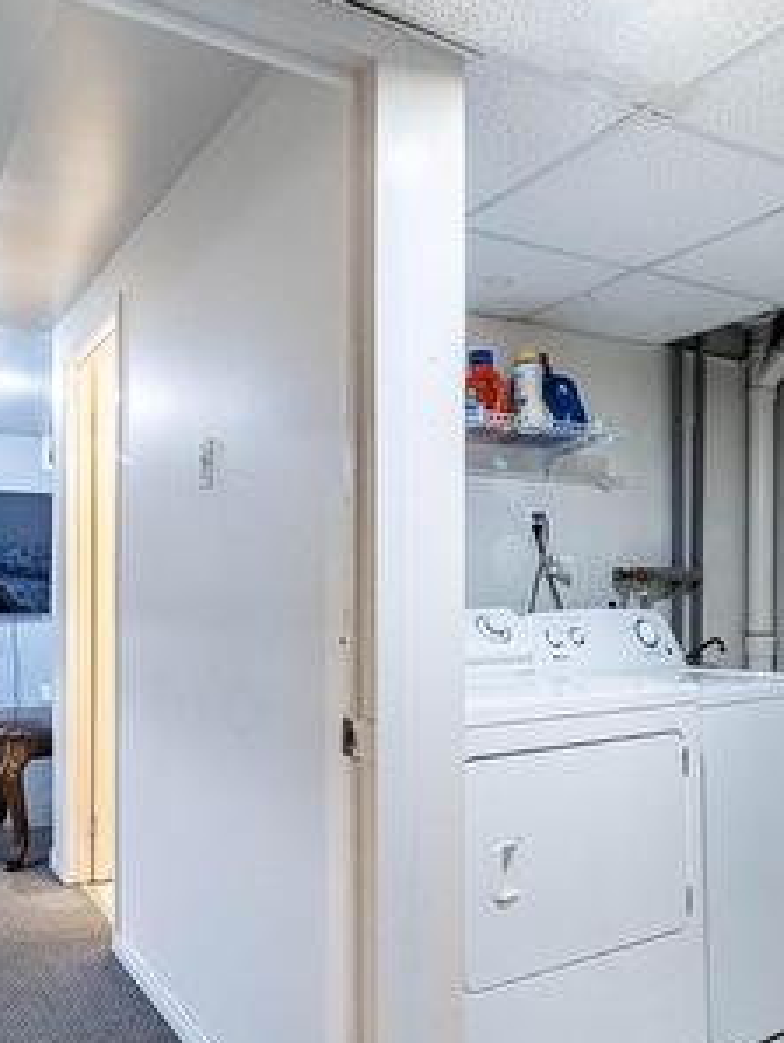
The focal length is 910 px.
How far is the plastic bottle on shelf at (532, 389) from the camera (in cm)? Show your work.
Edge pixels: (527, 348), (534, 430)
Real span ≈ 25.4 cm
Span in the image = √((534 − 527)² + (430 − 348)²) = 82 px
Distance = focal length × real span ÷ span in the image = 910 × 25.4 ÷ 82 = 281.9 cm
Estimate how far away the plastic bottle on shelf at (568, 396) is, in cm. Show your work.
Edge pixels: (546, 355), (574, 428)
Real span ≈ 25.0 cm
Span in the image = √((574 − 546)² + (428 − 355)²) = 78 px
Distance = focal length × real span ÷ span in the image = 910 × 25.0 ÷ 78 = 291.7 cm
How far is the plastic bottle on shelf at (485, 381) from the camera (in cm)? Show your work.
Edge pixels: (483, 347), (489, 423)
Real span ≈ 23.0 cm
Span in the image = √((489 − 483)² + (423 − 347)²) = 76 px
Distance = focal length × real span ÷ span in the image = 910 × 23.0 ÷ 76 = 275.4 cm
